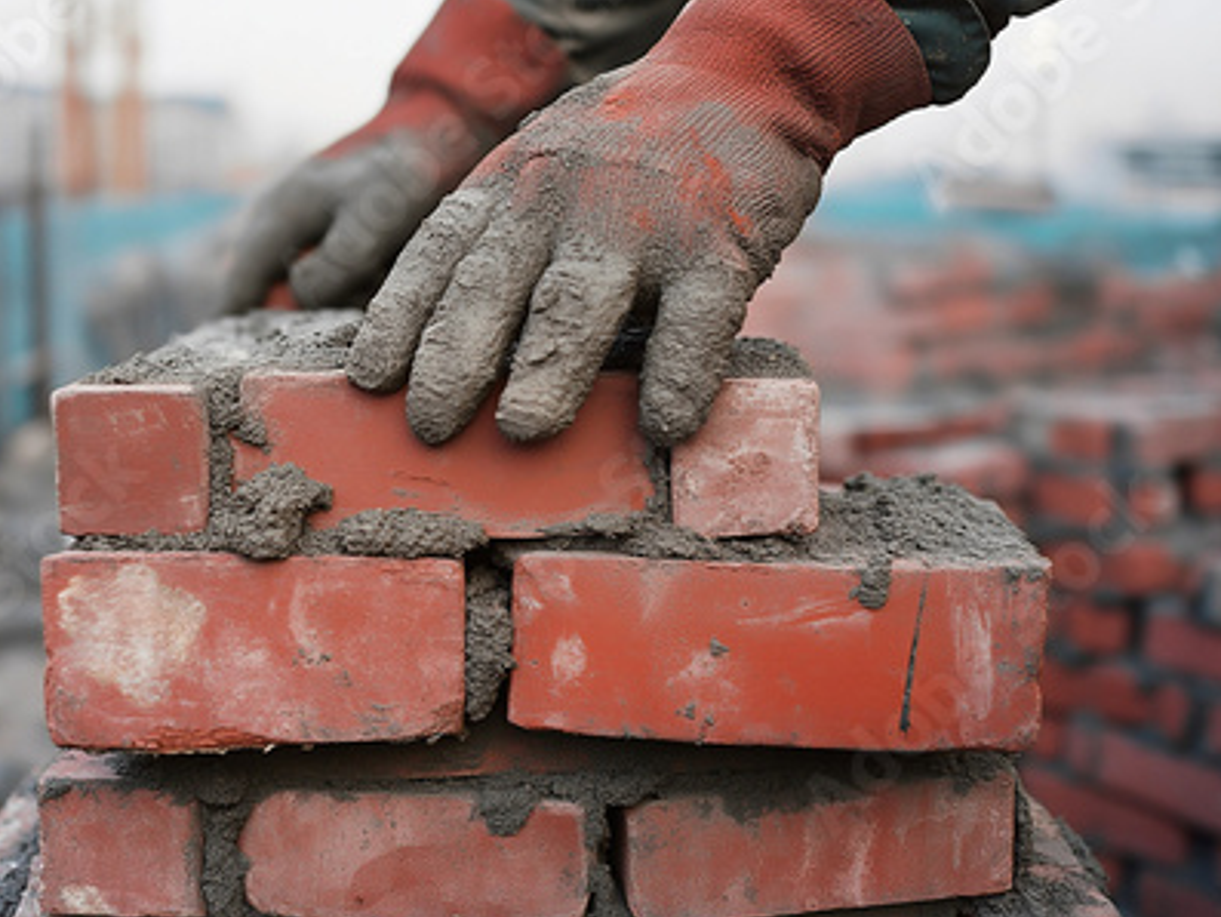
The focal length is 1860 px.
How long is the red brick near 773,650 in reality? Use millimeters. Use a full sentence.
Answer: The longest side of the red brick near 773,650 is approximately 206 mm.
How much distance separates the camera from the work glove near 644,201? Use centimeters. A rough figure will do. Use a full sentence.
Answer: The work glove near 644,201 has a depth from the camera of 74 cm.
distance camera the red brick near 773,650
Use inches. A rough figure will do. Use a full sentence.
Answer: The distance between the lens and the red brick near 773,650 is 29 in.
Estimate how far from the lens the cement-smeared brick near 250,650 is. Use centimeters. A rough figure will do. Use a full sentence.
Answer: The cement-smeared brick near 250,650 sits 73 cm from the camera.
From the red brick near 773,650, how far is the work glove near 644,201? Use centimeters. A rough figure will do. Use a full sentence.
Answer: The red brick near 773,650 and the work glove near 644,201 sit about 18 cm from each other.
